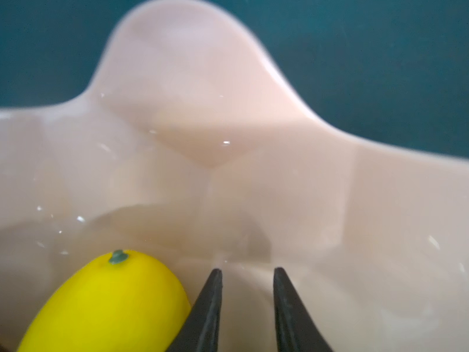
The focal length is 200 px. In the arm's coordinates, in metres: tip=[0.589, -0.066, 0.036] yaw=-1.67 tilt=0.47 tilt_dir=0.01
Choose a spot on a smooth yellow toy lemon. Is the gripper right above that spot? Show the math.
Smooth yellow toy lemon: pixel (107, 305)
Where the gripper would land: (248, 265)
Offset right in the picture ≈ -0.052 m
Offset up in the picture ≈ 0.004 m
Picture right, in the arm's axes = (cos(yaw), sin(yaw)) = (cos(-1.67), sin(-1.67)) = (-0.099, -0.995)
Picture up, in the arm's axes = (-sin(yaw), cos(yaw)) = (0.995, -0.099)
Move = offset right × picture right + offset up × picture up = -0.052 × (-0.099, -0.995) + 0.004 × (0.995, -0.099) = (0.009, 0.051) m
Goal = tip + move = (0.589, -0.066) + (0.009, 0.051) = (0.598, -0.015) m
Distance to move = √(0.009² + 0.051²) = 0.052 m
Lined up (within 0.02 m)? 0.052 ≥ 0.02, so no
